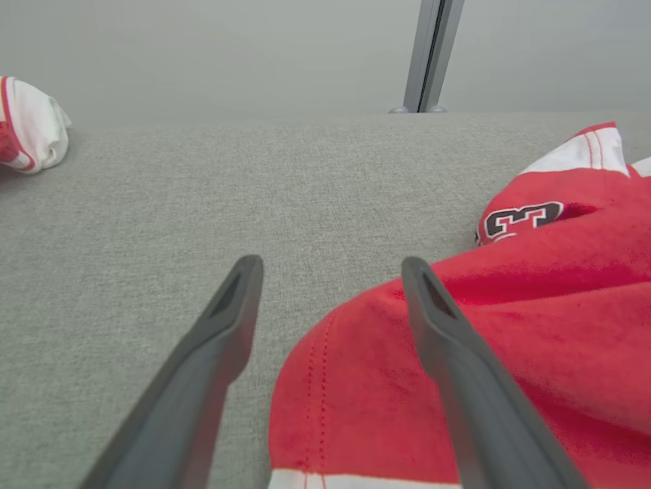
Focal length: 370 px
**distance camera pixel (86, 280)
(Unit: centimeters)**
18.1

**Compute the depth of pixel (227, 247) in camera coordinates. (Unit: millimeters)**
196

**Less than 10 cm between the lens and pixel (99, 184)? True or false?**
False.

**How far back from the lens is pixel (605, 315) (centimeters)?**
11.8

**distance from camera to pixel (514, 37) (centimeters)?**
56.4

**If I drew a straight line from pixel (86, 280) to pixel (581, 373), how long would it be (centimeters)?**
20.8

